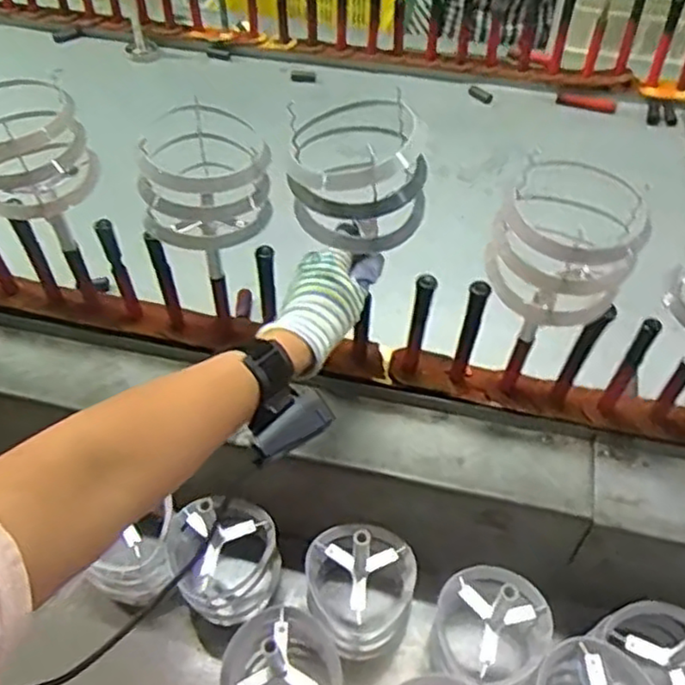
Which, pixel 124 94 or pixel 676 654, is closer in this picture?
pixel 676 654

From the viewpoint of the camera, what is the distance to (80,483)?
1.275 feet

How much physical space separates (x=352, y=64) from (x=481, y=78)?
224mm

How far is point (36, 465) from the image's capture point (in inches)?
14.90

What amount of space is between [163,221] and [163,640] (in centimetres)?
48.0

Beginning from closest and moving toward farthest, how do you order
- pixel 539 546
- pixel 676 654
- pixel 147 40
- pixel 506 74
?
pixel 676 654 < pixel 539 546 < pixel 506 74 < pixel 147 40

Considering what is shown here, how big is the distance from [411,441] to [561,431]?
6.17 inches

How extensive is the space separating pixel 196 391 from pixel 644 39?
1.019 metres

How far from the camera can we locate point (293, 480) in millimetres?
732

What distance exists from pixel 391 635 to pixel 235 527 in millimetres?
217

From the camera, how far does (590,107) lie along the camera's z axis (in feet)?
3.683

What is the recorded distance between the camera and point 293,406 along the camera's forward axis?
21.20 inches

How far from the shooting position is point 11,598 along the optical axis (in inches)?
11.44

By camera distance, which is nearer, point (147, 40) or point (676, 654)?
point (676, 654)

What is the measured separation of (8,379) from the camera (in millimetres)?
769

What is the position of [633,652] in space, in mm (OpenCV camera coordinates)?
(283, 302, 668)

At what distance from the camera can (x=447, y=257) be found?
3.456ft

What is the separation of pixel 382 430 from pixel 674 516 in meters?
0.297

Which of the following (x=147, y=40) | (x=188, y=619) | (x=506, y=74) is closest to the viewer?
(x=188, y=619)

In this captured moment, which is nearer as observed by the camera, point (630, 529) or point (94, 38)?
point (630, 529)

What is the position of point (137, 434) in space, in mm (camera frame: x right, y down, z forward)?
(-126, 56, 422)

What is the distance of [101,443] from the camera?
1.326ft

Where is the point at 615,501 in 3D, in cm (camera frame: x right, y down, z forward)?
(26.8, 15.6, 67.3)
